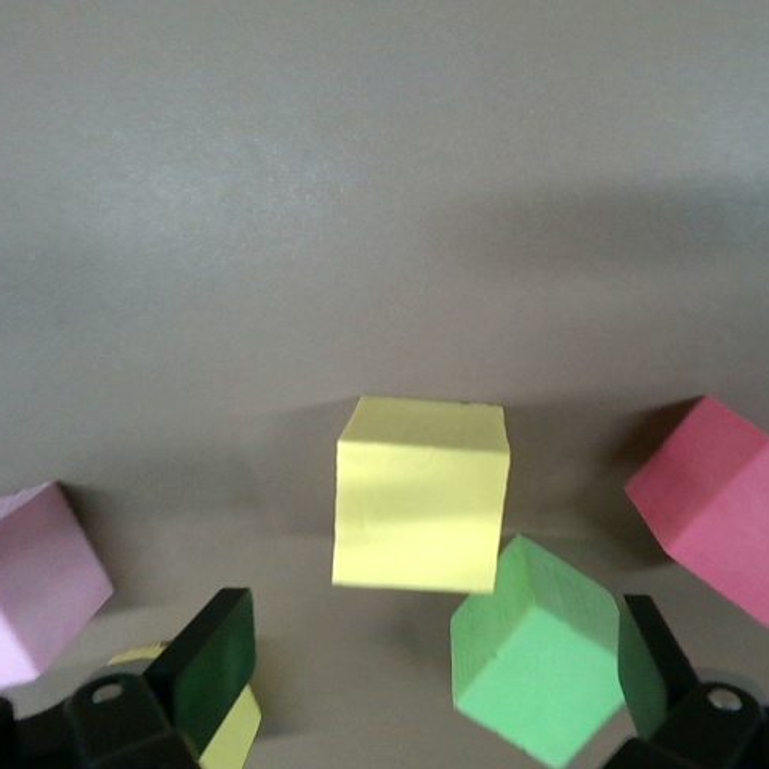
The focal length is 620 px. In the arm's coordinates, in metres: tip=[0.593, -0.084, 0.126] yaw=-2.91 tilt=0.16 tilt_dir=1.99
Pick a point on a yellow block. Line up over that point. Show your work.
Yellow block: at (423, 465)
Where the gripper would land: (442, 508)
Gap right in the image ≈ -0.006 m
Gap up in the image ≈ 0.018 m
Image right, in the arm's axes = (cos(yaw), sin(yaw)) = (cos(-2.91), sin(-2.91)) = (-0.973, -0.230)
Image up, in the arm's axes = (-sin(yaw), cos(yaw)) = (0.230, -0.973)
Move = gap right * image right + gap up * image up = -0.006 * (-0.973, -0.230) + 0.018 * (0.230, -0.973) = (0.010, -0.016) m
Target = tip + move = (0.593, -0.084) + (0.010, -0.016) = (0.603, -0.100) m
Distance to move = sqrt(0.010^2 + (-0.016)^2) = 0.019 m
Lined up before the move (within 0.02 m)? 0.019 < 0.02, so yes
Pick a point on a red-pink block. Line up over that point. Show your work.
Red-pink block: at (729, 503)
Where the gripper would land: (442, 508)
Gap right in the image ≈ 0.111 m
Gap up in the image ≈ -0.001 m
Image right, in the arm's axes = (cos(yaw), sin(yaw)) = (cos(-2.91), sin(-2.91)) = (-0.973, -0.230)
Image up, in the arm's axes = (-sin(yaw), cos(yaw)) = (0.230, -0.973)
Move = gap right * image right + gap up * image up = 0.111 * (-0.973, -0.230) + (-0.001) * (0.230, -0.973) = (-0.108, -0.025) m
Target = tip + move = (0.593, -0.084) + (-0.108, -0.025) = (0.485, -0.109) m
Distance to move = sqrt((-0.108)^2 + (-0.025)^2) = 0.111 m
Lined up before the move (within 0.02 m)? 0.111 >= 0.02, so no
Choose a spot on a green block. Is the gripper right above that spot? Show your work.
Green block: at (532, 641)
Where the gripper would land: (442, 508)
Gap right in the image ≈ 0.035 m
Gap up in the image ≈ -0.061 m
Image right, in the arm's axes = (cos(yaw), sin(yaw)) = (cos(-2.91), sin(-2.91)) = (-0.973, -0.230)
Image up, in the arm's axes = (-sin(yaw), cos(yaw)) = (0.230, -0.973)
Move = gap right * image right + gap up * image up = 0.035 * (-0.973, -0.230) + (-0.061) * (0.230, -0.973) = (-0.048, 0.051) m
Target = tip + move = (0.593, -0.084) + (-0.048, 0.051) = (0.545, -0.033) m
Distance to move = sqrt((-0.048)^2 + 0.051^2) = 0.070 m
Lined up (within 0.02 m)? 0.070 >= 0.02, so no
